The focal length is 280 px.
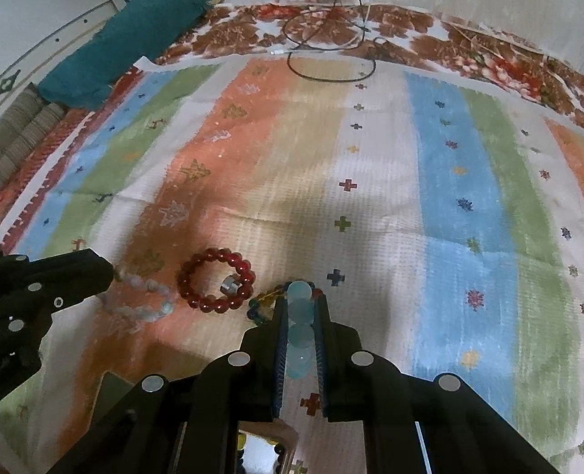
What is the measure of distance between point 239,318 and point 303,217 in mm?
119

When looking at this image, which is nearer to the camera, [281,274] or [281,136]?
[281,274]

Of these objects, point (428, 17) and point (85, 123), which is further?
point (428, 17)

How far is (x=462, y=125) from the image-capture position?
1.177 ft

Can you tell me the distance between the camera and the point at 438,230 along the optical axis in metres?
0.259

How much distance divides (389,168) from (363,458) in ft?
0.987

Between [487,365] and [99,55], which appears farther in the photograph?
[99,55]

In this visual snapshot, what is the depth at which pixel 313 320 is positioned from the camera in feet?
0.372

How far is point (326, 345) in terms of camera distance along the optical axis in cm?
8.5

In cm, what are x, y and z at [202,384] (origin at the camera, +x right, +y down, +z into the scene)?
(-2.5, 4.0, 6.6)

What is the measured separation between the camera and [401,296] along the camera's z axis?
230mm

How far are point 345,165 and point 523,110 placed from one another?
1.542 feet

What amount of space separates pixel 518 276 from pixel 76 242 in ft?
1.754

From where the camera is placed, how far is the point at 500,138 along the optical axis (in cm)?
34.4

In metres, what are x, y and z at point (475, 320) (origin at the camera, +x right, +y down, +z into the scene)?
(0.167, 0.077, 0.208)

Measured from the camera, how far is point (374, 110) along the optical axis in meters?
0.379

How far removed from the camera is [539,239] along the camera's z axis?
0.797 ft

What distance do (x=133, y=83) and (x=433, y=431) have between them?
76.8 cm

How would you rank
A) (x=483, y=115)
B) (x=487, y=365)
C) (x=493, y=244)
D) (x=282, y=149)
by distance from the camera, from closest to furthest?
(x=487, y=365), (x=493, y=244), (x=282, y=149), (x=483, y=115)

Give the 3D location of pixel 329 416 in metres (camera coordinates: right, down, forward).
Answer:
(0.010, 0.050, 0.066)

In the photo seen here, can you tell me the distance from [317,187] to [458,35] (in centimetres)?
66.5

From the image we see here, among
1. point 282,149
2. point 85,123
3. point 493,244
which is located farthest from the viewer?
point 85,123

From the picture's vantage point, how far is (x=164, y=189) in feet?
1.056
